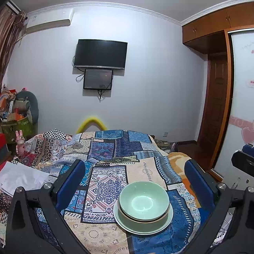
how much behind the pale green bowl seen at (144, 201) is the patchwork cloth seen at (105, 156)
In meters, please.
0.471 m.

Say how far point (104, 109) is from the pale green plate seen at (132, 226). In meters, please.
1.624 m.

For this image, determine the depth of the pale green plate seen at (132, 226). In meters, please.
0.244 m.

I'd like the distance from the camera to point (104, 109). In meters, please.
1.740 m.

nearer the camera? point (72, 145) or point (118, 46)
Point (72, 145).

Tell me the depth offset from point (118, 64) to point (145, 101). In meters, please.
0.336 m.

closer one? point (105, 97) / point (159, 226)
Point (159, 226).

